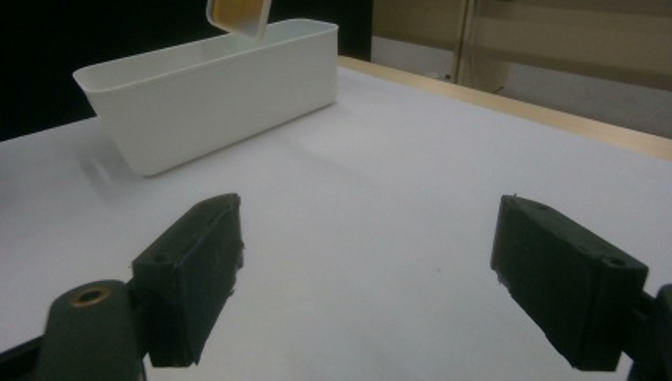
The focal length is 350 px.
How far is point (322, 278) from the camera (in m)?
0.23
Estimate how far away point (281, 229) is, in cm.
27.0
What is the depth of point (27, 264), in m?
0.26
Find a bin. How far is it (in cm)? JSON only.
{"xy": [214, 88], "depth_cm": 33.2}
